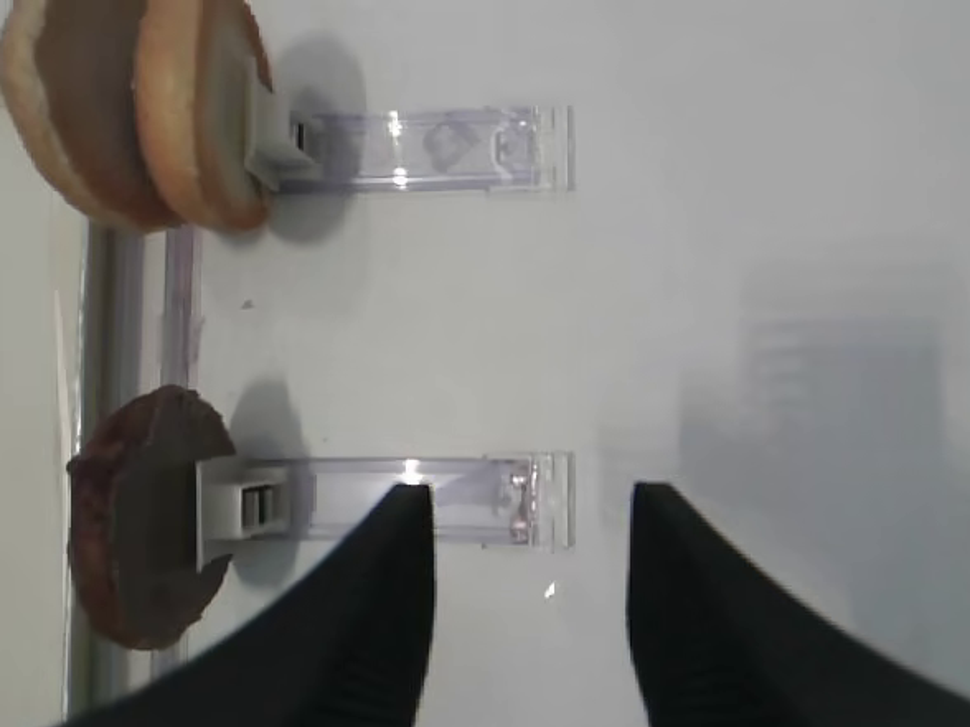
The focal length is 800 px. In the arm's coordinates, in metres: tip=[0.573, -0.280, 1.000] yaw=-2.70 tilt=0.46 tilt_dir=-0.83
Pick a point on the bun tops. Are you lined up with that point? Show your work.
Bun tops: pixel (157, 107)
Spot straight below the gripper: (599, 463)
Gap right in the image ≈ -0.136 m
Gap up in the image ≈ 0.116 m
Image right, in the arm's axes = (cos(yaw), sin(yaw)) = (cos(-2.70), sin(-2.70)) = (-0.904, -0.427)
Image up, in the arm's axes = (-sin(yaw), cos(yaw)) = (0.427, -0.904)
Move = gap right × image right + gap up × image up = -0.136 × (-0.904, -0.427) + 0.116 × (0.427, -0.904) = (0.172, -0.047) m
Goal = tip + move = (0.573, -0.280) + (0.172, -0.047) = (0.745, -0.327) m
Distance to move = √(0.172² + (-0.047)²) = 0.178 m
Lined up (within 0.02 m)? 0.178 ≥ 0.02, so no
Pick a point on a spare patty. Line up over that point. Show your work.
Spare patty: pixel (141, 520)
Spot straight below the gripper: (599, 463)
Gap right in the image ≈ -0.147 m
Gap up in the image ≈ -0.017 m
Image right, in the arm's axes = (cos(yaw), sin(yaw)) = (cos(-2.70), sin(-2.70)) = (-0.904, -0.427)
Image up, in the arm's axes = (-sin(yaw), cos(yaw)) = (0.427, -0.904)
Move = gap right × image right + gap up × image up = -0.147 × (-0.904, -0.427) + (-0.017) × (0.427, -0.904) = (0.126, 0.078) m
Goal = tip + move = (0.573, -0.280) + (0.126, 0.078) = (0.699, -0.202) m
Distance to move = √(0.126² + 0.078²) = 0.148 m
Lined up before moving (within 0.02 m)? 0.148 ≥ 0.02, so no
